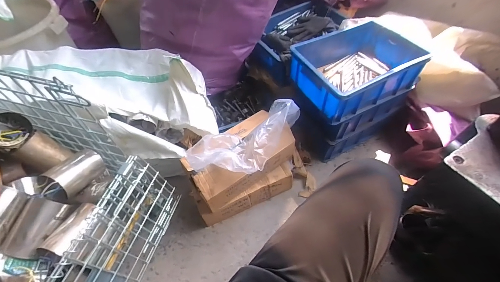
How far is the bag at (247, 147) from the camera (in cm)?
73.6
